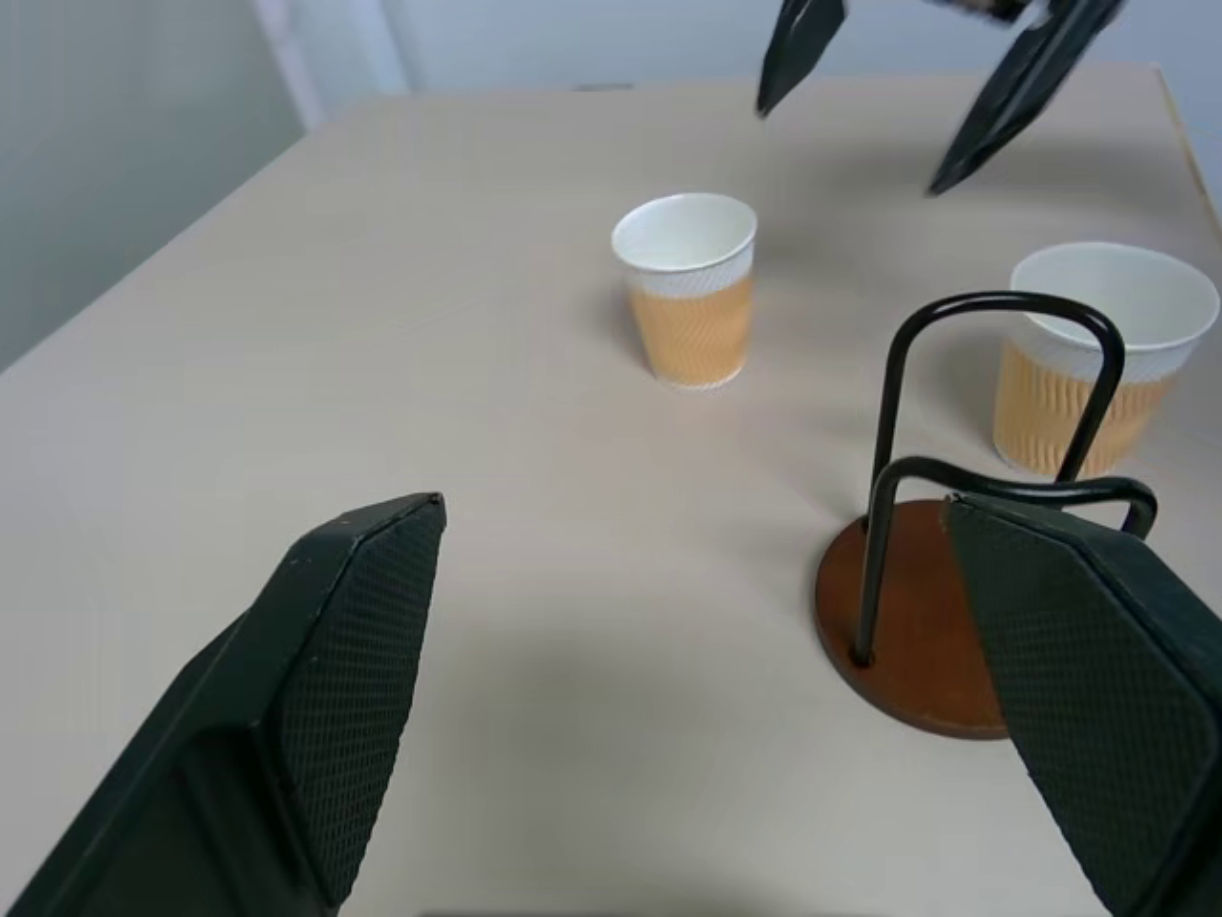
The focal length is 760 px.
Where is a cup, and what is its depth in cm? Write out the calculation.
Location: (684, 247)
Edges: (674, 385), (687, 193)
Apparent size = sqrt((687 - 674)^2 + (385 - 193)^2) = 192 px
True size: about 10.0 cm
Depth = focal length * true size / apparent size = 760 * 10.0 / 192 = 39.6 cm
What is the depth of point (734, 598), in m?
0.316
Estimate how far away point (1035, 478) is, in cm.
33.8
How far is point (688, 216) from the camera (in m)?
0.392
